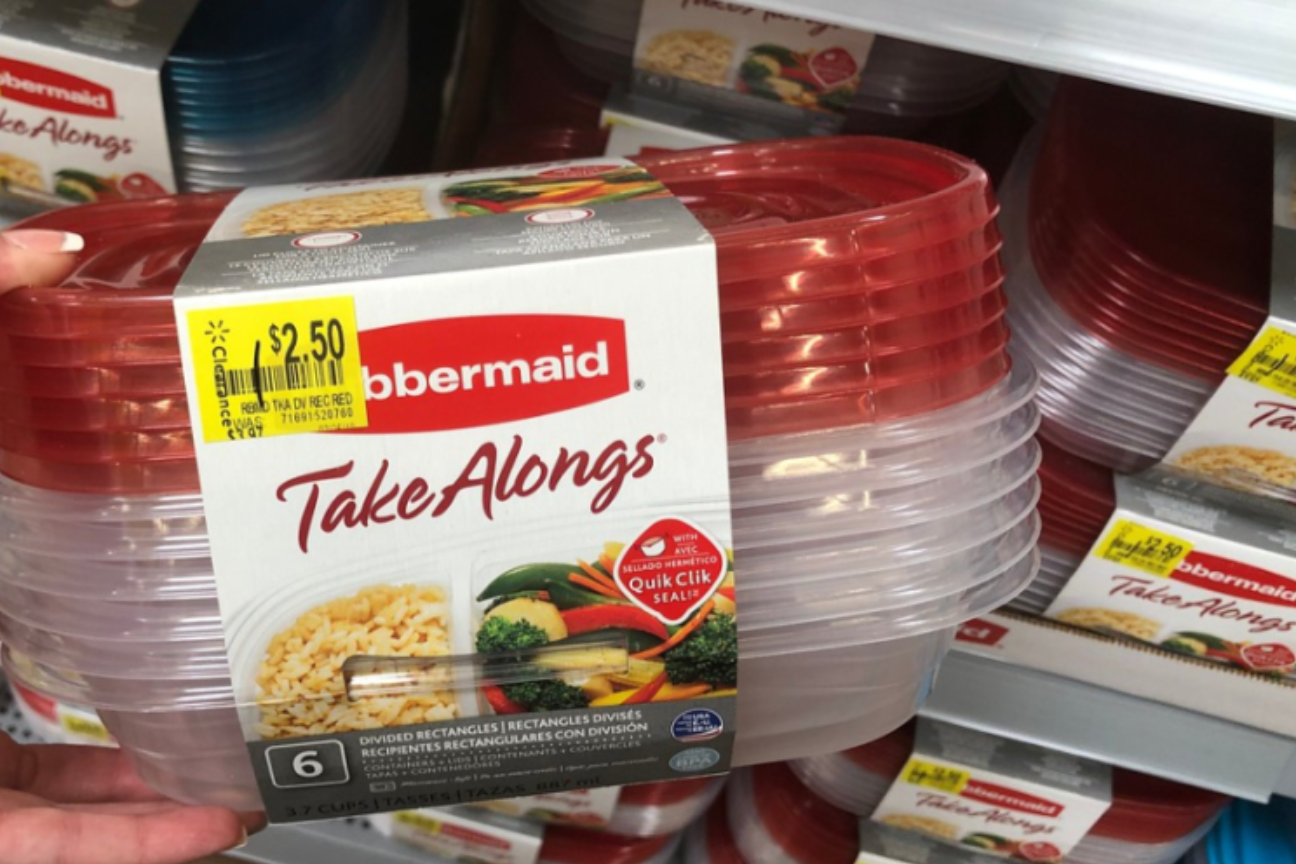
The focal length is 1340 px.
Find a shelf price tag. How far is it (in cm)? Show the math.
Pixel: (277, 368)
Endpoints: (195, 375), (359, 364)
Apparent size = √((359 - 195)² + (375 - 364)²) = 164 px
True size ≈ 3.3 cm
Distance from the camera = focal length · true size / apparent size = 1340 · 3.3 / 164 = 27.0 cm
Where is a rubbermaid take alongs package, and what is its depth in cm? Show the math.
Pixel: (465, 483)
Endpoints: (427, 176), (502, 793)
Apparent size = √((502 - 427)² + (793 - 176)²) = 622 px
True size ≈ 12.8 cm
Distance from the camera = focal length · true size / apparent size = 1340 · 12.8 / 622 = 27.6 cm
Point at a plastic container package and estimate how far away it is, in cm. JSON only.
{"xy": [810, 471], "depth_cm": 29.4}
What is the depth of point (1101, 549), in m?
0.355
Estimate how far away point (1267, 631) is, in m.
0.355
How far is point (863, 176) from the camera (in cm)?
32.8
